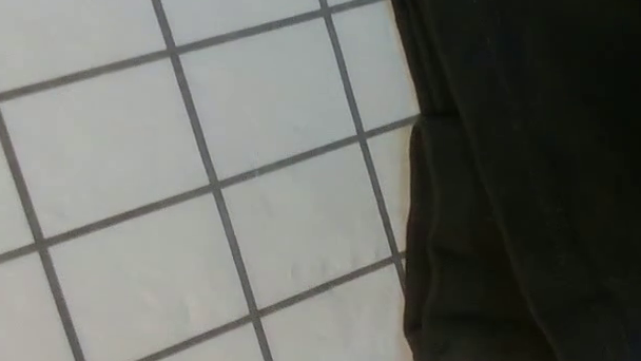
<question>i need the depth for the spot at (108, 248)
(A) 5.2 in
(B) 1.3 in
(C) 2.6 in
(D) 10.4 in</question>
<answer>D</answer>
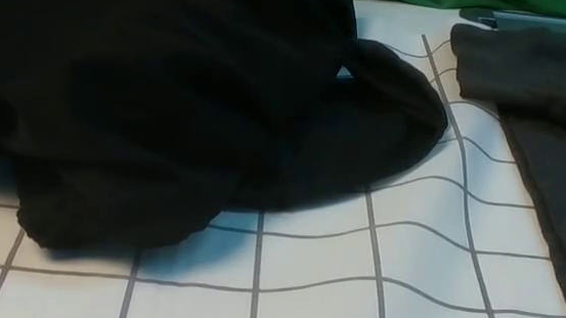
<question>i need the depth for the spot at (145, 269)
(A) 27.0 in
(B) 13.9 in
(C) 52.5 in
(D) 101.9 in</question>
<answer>B</answer>
